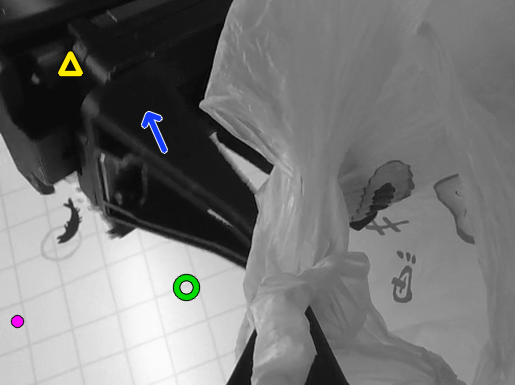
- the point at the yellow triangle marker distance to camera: 10.9 cm
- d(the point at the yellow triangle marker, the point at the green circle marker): 61.7 cm
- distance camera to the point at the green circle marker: 69.1 cm
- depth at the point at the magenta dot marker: 71.5 cm
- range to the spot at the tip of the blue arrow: 10.3 cm
